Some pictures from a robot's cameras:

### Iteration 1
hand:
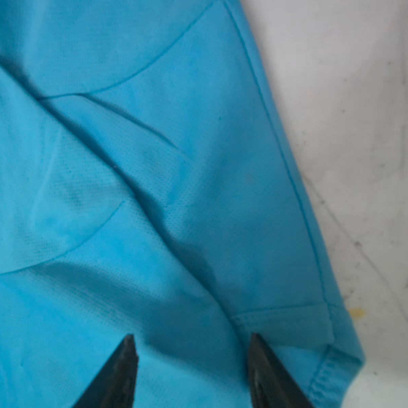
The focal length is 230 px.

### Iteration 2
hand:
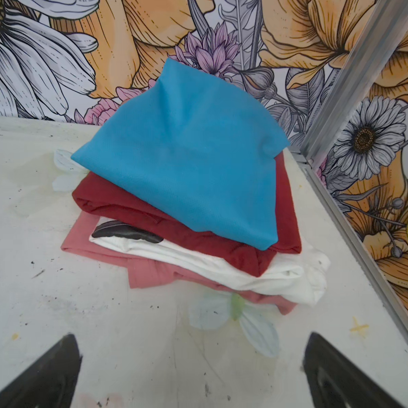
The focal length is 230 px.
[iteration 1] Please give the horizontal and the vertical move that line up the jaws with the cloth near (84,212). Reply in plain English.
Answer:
Centering the claw on the cloth near (84,212) means moving it 5 cm to the left and 4 cm up.
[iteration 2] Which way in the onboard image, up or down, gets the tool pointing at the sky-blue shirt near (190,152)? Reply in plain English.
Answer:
In the wrist camera image, pointing straight at the sky-blue shirt near (190,152) requires the gripper to move up.
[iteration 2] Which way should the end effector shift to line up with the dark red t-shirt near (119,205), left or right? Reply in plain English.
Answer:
With respect to the fingers, the dark red t-shirt near (119,205) is located on the left.
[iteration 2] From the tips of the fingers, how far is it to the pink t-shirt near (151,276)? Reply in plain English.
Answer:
Distance from the claw tips to the pink t-shirt near (151,276) is estimated at 13 cm.
